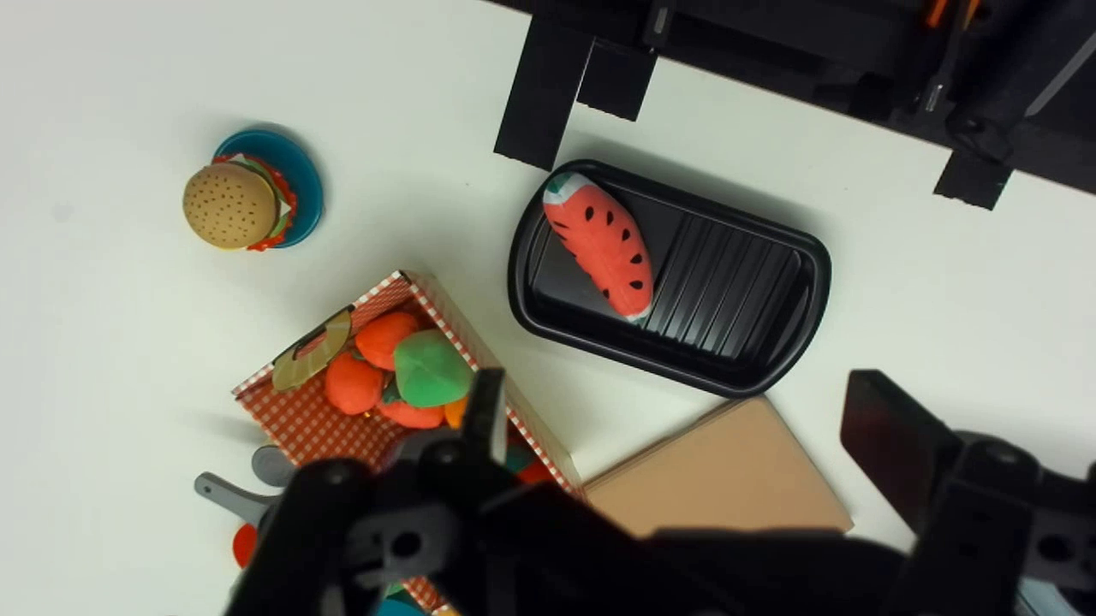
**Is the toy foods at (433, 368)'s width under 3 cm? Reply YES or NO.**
NO.

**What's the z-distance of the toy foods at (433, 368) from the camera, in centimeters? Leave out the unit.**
48.3

